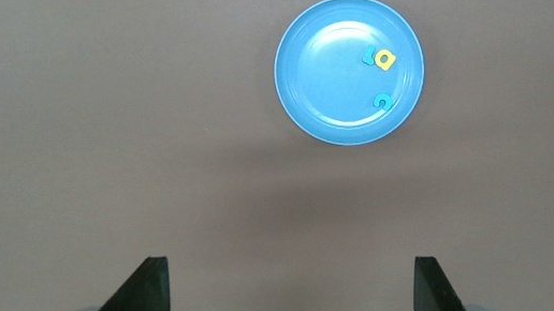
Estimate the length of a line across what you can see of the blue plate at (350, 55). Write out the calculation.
Physical size ≈ 19.6 cm
Edges: (275, 70), (423, 70)
Apparent size = 423 - 275 = 148 px
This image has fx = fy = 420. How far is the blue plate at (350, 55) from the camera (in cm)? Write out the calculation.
Depth = focal length * physical size / apparent size = 420 * 19.6 / 148 = 55.6 cm
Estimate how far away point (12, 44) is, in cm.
57.5
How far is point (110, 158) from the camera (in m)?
0.60
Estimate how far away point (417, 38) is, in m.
0.54
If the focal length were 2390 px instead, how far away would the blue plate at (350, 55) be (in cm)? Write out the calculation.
Depth = focal length * physical size / apparent size = 2390 * 19.6 / 148 = 316.5 cm
